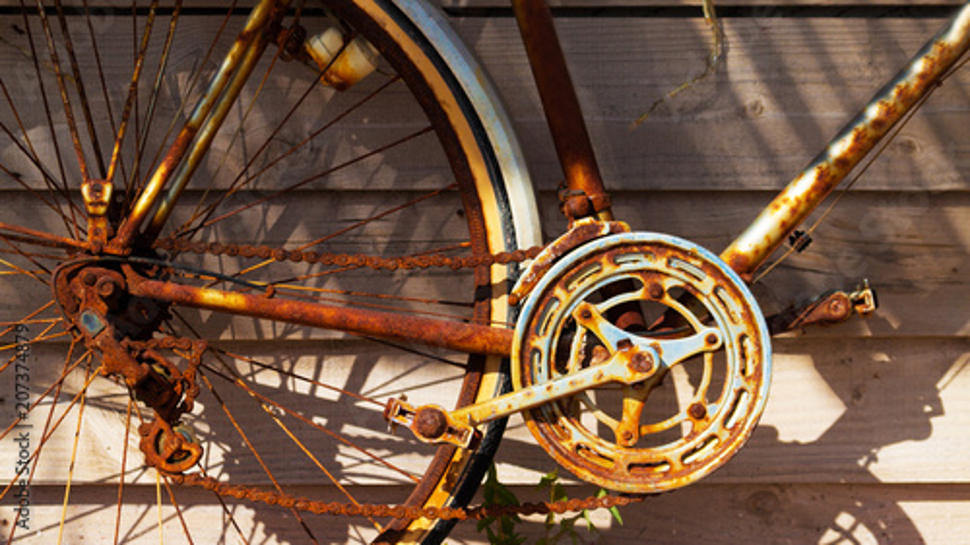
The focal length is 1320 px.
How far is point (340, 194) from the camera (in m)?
1.211
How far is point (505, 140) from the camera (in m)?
1.069
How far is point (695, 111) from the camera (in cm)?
119.4
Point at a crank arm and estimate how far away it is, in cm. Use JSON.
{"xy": [563, 386], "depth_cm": 102.2}
